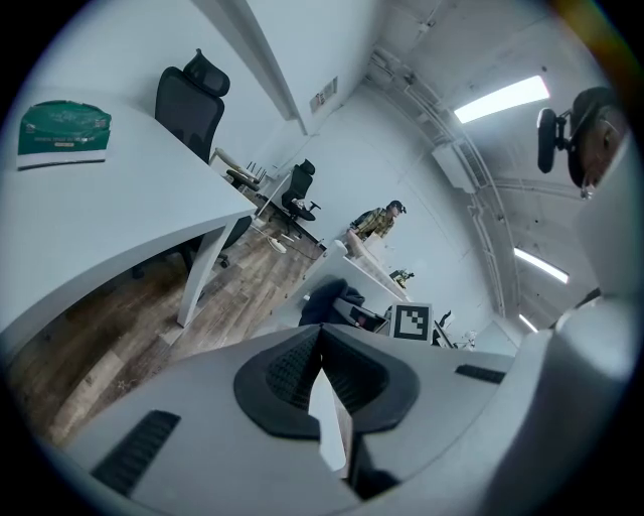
1. Report the depth value at the surface at [295, 295]. (in feet)
1.0 feet
2. For this photo, is the cloth at [327, 301] or the surface at [421, 276] closer to the camera?
the cloth at [327, 301]
3. Camera distance of the surface at [440, 201]? (in feet)
8.3 feet
4. I need to know: is the surface at [274, 258] nearer the camera than the surface at [358, 298] is? Reply YES or NO.
NO
5. Depth estimate for the surface at [275, 254], please. (in feet)
5.6 feet
